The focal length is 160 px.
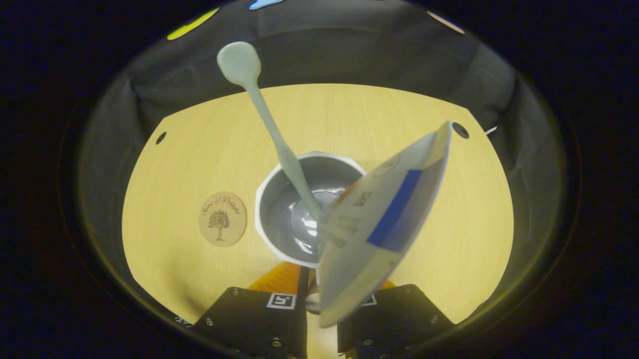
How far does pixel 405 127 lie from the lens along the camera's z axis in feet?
0.847

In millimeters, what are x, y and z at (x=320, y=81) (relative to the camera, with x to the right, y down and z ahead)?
(2, -345, 388)

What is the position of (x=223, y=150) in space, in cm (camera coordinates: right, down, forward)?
(-18.1, -7.1, 25.7)

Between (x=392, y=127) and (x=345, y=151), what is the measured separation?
0.373 feet

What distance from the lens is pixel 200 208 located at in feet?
0.690

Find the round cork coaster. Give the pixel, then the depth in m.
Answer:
[221, 219], 0.199 m

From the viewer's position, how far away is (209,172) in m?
0.238

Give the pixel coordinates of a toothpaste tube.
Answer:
(384,224)

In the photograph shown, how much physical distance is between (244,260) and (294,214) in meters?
0.115

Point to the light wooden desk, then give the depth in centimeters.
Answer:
[199,149], 26.4 centimeters

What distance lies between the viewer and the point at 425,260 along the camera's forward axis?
163 mm

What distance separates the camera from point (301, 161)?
107mm

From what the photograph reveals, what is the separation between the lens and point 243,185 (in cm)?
22.4

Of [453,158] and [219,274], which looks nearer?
[219,274]

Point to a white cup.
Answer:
(300,209)

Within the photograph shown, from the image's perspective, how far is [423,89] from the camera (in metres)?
0.340

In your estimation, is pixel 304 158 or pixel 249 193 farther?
pixel 249 193

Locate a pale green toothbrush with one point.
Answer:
(287, 159)

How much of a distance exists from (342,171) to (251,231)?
0.159 meters

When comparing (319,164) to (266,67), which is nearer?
(319,164)

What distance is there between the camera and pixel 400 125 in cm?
26.0

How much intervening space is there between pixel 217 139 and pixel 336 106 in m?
0.254
